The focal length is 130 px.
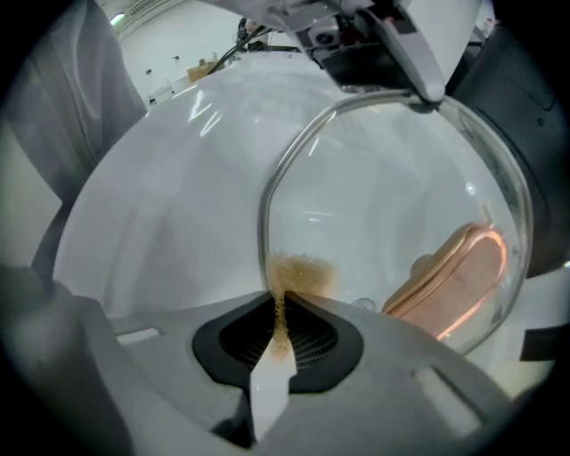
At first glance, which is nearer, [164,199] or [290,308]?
[290,308]

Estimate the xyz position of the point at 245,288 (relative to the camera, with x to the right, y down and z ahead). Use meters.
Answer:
(-0.049, 0.084, 0.162)

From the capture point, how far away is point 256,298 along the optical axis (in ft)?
0.294

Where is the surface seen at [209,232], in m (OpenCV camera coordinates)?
(-0.096, 0.010, 0.162)

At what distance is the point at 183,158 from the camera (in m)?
0.160

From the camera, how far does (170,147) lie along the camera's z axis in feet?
0.517

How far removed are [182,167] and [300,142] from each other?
0.179m

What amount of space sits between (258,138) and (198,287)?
0.745 feet

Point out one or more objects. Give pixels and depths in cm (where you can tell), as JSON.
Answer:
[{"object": "thin yellow-brown sponge", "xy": [281, 325], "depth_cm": 9.7}, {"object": "copper-coloured handle", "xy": [454, 276]}]

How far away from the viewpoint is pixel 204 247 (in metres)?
0.159

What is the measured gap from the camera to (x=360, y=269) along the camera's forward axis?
190 millimetres

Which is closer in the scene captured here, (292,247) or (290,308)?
(290,308)

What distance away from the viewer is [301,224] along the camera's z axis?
18.4 centimetres

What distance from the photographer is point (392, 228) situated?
196mm

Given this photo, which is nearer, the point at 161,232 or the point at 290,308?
the point at 290,308

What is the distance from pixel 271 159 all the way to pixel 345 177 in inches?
4.36

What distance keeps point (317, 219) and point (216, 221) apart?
0.137 meters

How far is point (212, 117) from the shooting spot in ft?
0.555
